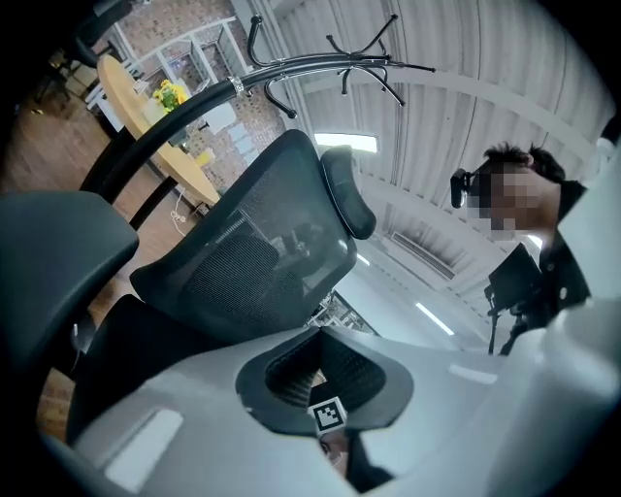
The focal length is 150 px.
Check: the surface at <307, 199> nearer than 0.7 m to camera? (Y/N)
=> Y
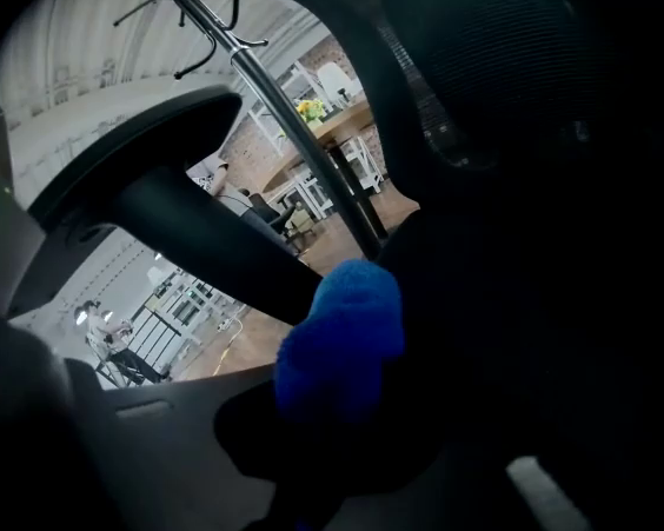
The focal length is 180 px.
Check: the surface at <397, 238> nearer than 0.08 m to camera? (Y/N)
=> N
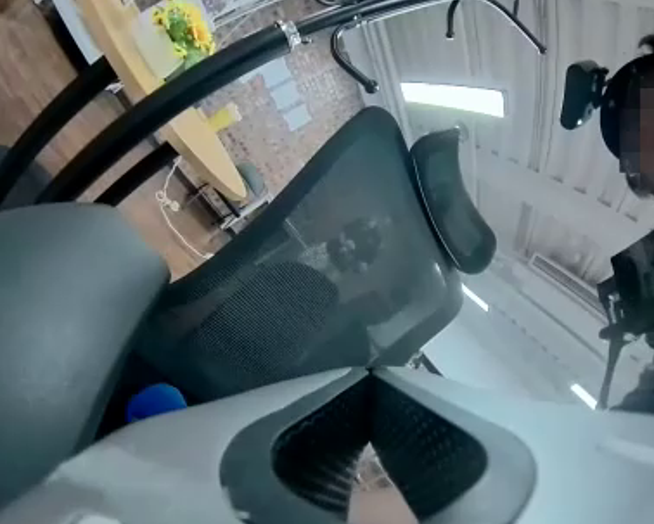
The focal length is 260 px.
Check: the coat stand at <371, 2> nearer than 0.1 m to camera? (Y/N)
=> N
